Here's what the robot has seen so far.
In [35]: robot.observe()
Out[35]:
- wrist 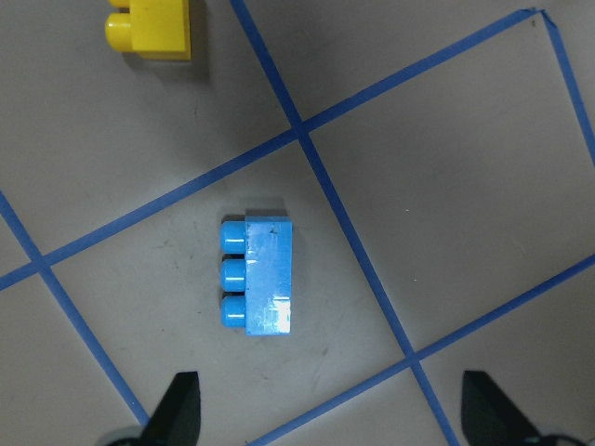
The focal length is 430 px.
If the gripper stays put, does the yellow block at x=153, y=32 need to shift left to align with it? no
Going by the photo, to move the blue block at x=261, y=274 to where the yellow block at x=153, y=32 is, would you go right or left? left
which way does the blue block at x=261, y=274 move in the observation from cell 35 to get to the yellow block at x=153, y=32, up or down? up
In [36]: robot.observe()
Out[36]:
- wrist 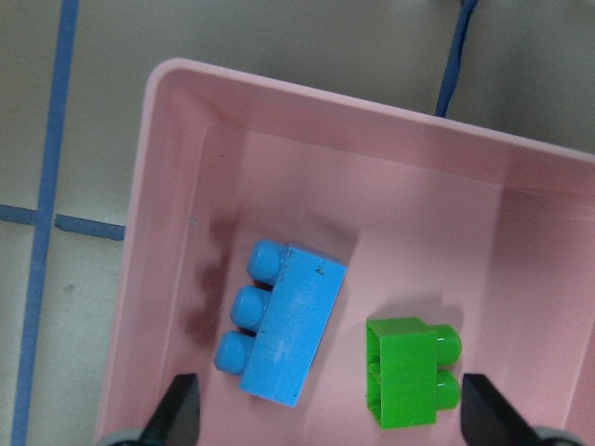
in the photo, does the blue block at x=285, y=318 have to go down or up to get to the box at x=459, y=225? up
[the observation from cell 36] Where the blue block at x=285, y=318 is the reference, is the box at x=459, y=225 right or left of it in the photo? right
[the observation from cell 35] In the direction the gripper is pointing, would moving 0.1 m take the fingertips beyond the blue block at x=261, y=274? no
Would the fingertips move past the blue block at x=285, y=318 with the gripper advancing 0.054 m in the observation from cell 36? no
